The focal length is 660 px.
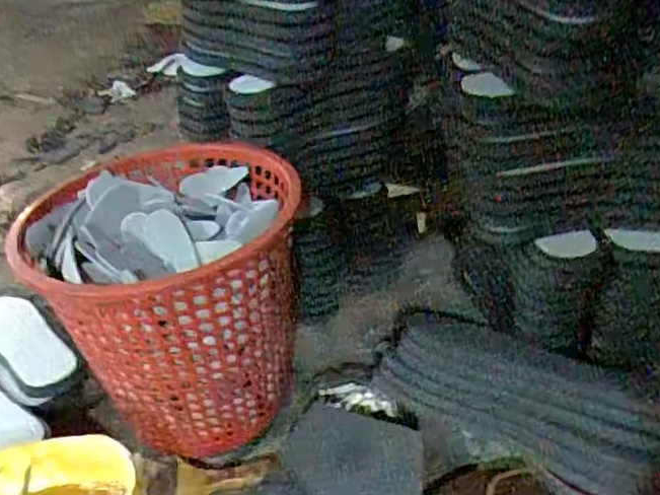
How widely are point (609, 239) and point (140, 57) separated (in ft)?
4.100

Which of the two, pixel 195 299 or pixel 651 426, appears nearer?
pixel 195 299

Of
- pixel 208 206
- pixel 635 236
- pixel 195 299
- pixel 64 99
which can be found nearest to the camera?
pixel 195 299

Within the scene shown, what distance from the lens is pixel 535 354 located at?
0.694 metres

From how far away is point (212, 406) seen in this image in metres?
0.599

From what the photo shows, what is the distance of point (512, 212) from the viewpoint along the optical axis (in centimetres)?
64.6

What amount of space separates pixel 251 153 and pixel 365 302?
0.195m

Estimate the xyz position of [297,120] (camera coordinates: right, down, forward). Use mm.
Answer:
(-35, -136, 700)

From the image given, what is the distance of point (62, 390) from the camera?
2.283ft

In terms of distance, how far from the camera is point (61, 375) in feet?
2.294

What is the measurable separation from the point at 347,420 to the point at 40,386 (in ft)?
1.088

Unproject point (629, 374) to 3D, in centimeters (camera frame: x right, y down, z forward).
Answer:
(30.8, 13.1, 69.7)

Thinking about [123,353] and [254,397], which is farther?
[254,397]

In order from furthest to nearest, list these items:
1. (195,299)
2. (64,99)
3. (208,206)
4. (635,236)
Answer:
(64,99) > (635,236) > (208,206) > (195,299)

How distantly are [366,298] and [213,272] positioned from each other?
0.228m

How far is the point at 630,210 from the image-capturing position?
2.099 ft

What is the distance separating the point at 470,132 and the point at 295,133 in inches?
7.77

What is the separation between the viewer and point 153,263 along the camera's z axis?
0.536 metres

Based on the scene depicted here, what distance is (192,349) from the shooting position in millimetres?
543

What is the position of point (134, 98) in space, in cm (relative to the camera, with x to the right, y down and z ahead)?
(-43.4, -33.0, 143.3)

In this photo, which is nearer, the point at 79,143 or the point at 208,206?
the point at 208,206

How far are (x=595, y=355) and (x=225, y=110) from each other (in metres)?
0.466

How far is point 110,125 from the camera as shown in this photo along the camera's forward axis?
4.664 feet
